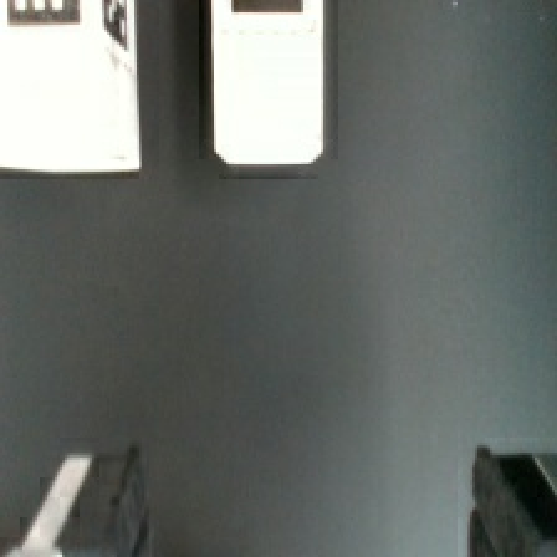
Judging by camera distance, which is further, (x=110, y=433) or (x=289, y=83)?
(x=110, y=433)

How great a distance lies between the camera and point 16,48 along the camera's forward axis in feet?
0.34

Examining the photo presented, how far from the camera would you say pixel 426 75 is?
0.461 feet

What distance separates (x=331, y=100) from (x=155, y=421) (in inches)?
3.59

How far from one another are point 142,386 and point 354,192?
0.09 meters

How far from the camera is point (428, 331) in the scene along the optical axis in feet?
0.48

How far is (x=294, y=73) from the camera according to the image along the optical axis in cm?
11.0

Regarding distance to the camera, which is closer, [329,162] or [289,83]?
[289,83]

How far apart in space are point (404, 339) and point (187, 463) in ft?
0.28

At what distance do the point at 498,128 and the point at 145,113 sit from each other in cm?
12.6

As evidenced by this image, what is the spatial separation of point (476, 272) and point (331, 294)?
0.05 m

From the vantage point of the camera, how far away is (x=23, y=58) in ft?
0.35

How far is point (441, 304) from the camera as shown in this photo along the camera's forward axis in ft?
0.48

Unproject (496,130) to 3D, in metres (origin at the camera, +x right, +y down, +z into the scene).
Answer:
(0.078, -0.029, 0.144)

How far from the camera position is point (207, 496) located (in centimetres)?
14.5

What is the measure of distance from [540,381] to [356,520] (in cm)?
7.6

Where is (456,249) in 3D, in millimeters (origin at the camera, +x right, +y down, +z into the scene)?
(64, -5, 145)

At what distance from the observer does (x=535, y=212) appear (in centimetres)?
14.6

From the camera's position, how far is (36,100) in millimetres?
106

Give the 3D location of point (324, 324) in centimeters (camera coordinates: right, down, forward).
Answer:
(1.5, 1.0, 14.4)
